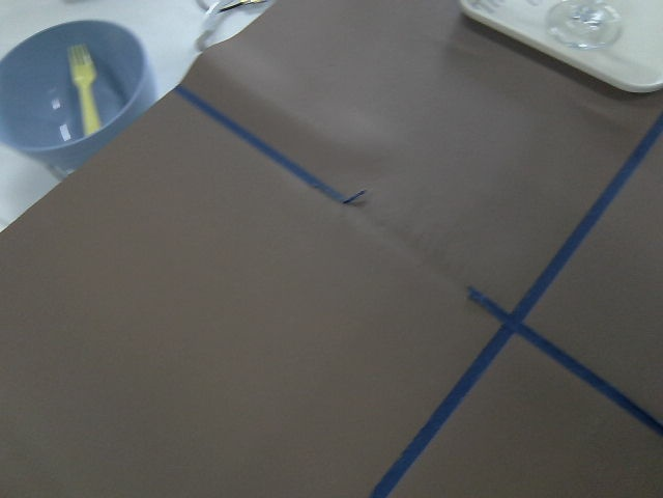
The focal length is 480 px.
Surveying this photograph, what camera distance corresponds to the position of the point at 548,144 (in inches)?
16.80

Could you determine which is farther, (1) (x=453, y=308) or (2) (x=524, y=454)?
(1) (x=453, y=308)

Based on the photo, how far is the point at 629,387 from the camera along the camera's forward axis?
0.335 m

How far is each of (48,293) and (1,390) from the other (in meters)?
0.085

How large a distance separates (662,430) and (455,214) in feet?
0.689

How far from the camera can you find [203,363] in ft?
1.233

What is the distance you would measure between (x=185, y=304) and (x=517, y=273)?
268 mm

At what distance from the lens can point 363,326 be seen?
37.4 cm

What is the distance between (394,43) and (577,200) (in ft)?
0.798

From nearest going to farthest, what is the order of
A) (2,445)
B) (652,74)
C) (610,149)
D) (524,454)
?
(524,454) < (2,445) < (610,149) < (652,74)

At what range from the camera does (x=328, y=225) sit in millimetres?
416

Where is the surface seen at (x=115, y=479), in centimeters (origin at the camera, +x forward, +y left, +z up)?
(34.7, 15.6, -16.4)

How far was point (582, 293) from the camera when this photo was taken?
0.367m

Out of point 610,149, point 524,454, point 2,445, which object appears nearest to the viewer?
point 524,454

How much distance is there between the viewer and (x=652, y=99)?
436 mm

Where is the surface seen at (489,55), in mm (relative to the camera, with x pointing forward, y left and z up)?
(478, -156, 195)

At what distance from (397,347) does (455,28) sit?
0.340m

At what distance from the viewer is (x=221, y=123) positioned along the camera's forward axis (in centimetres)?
47.7

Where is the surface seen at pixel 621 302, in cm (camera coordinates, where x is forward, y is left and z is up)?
(36.1, -21.7, -3.8)

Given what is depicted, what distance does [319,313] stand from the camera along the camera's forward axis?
38.2 cm

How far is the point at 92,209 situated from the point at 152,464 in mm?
238

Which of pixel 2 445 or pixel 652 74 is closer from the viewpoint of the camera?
pixel 2 445
